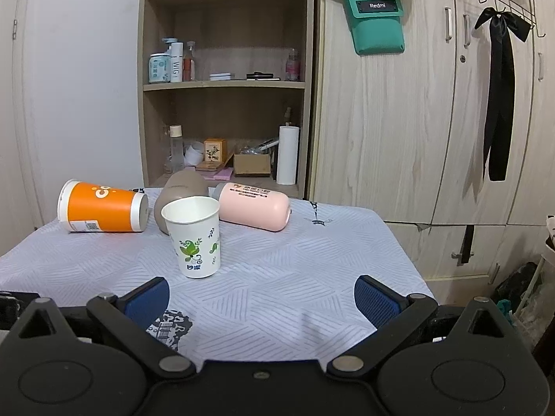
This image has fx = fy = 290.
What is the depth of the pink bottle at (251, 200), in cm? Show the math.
Actual size ≈ 6.2 cm
Edges: (246, 226), (255, 186)
Apparent size = sqrt((255 - 246)^2 + (226 - 186)^2) = 41 px
Depth = focal length * actual size / apparent size = 290 * 6.2 / 41 = 43.9 cm
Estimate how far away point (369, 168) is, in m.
0.75
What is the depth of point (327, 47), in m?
0.63
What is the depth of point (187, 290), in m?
0.32
